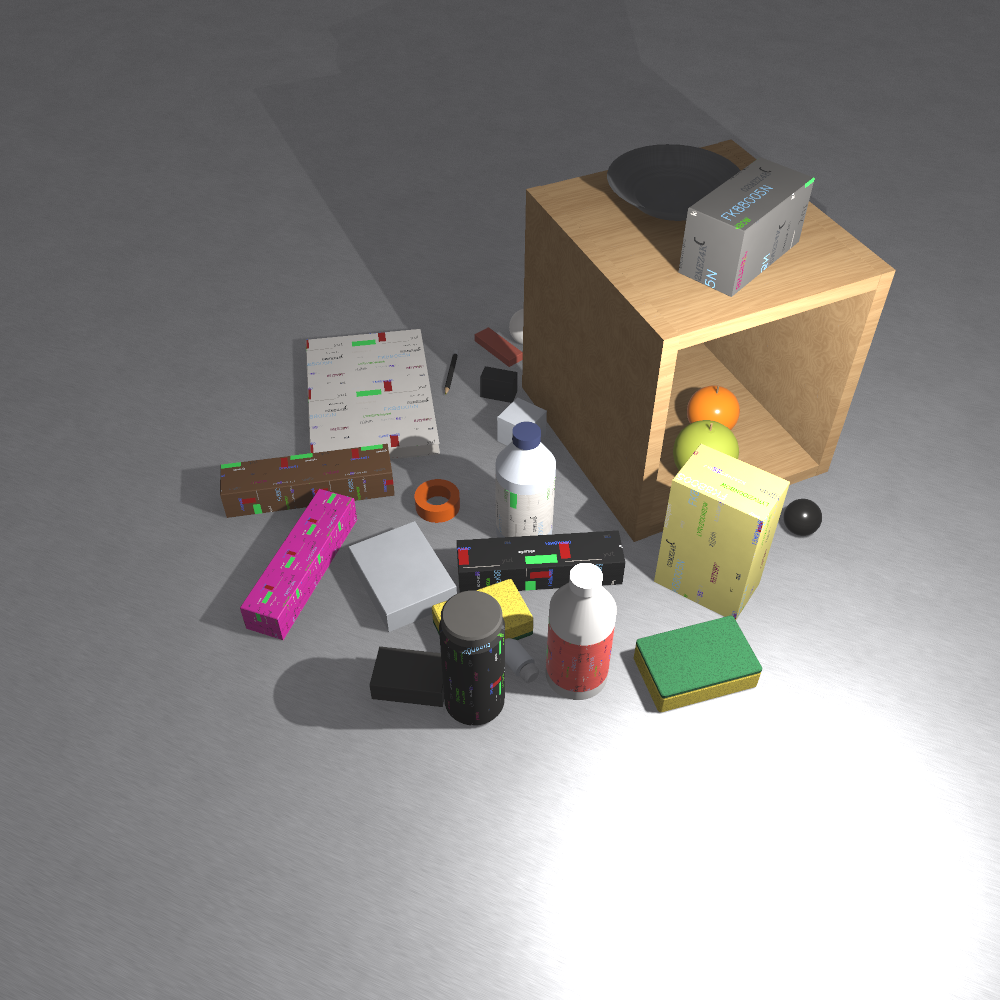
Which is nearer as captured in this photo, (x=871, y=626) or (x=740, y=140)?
(x=871, y=626)

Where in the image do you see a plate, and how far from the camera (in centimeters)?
(668, 178), 114.2 centimeters

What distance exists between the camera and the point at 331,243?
1.58 metres

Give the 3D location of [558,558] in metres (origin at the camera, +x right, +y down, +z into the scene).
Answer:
(0.063, 0.063, 1.094)

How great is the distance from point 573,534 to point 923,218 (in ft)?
3.04

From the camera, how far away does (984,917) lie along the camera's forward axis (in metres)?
0.87

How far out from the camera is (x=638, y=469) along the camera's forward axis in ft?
3.57

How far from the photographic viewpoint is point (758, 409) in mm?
1290

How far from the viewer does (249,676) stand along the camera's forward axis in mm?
1038

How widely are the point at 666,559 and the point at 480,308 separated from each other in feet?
1.80

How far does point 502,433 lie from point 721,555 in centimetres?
34.7

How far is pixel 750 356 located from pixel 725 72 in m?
0.97

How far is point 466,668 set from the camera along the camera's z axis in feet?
3.02

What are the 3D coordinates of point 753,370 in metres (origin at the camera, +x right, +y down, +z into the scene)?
(0.322, -0.165, 1.288)

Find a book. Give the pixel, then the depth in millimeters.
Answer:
[371, 394], 1307 millimeters

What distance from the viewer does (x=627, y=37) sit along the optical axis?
2.10m

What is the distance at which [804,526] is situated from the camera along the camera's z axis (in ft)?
3.74

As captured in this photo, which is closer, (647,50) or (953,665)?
(953,665)

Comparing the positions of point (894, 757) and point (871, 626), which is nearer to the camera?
point (894, 757)
